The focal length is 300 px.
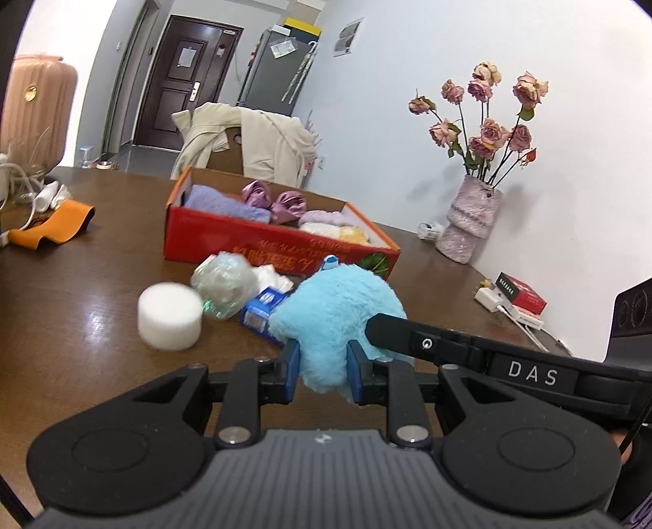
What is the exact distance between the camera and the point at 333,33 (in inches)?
83.25

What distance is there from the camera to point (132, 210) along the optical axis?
16.25 inches

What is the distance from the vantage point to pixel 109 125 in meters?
2.572

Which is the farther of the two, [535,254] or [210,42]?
[210,42]

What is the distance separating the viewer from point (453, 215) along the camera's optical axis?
30.73 inches

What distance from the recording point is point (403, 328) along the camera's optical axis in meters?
0.144

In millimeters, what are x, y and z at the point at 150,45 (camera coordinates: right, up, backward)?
(-2332, 3016, -2692)

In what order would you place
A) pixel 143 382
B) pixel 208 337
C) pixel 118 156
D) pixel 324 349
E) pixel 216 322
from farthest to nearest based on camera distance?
pixel 118 156, pixel 216 322, pixel 208 337, pixel 143 382, pixel 324 349

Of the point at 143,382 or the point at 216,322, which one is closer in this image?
the point at 143,382

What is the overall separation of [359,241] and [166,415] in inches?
16.88

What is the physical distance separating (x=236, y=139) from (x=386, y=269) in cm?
93.2

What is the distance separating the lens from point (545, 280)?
0.621 meters

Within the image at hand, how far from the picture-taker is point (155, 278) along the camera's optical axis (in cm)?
29.7

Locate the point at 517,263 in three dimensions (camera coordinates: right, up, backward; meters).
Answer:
(0.519, 0.022, -0.704)

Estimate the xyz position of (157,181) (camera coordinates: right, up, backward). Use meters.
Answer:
(-0.356, 0.192, -0.557)

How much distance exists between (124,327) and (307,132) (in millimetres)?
1095

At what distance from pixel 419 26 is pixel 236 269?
62.32 inches

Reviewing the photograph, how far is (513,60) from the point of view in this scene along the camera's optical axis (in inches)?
26.60

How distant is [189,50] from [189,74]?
40.1 centimetres

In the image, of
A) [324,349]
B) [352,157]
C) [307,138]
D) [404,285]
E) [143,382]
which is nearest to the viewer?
[324,349]

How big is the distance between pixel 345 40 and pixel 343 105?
0.662 m

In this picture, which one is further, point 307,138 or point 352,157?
point 352,157

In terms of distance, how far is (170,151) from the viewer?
3788mm
